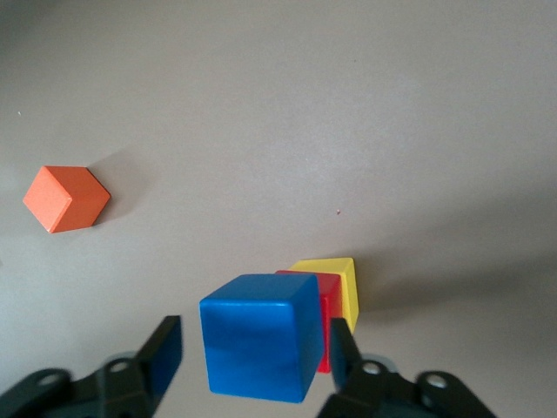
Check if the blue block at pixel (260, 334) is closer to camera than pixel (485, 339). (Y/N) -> Y
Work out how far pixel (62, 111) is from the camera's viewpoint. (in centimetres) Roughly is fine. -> approximately 38cm
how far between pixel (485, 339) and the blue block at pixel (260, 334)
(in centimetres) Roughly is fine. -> approximately 21cm
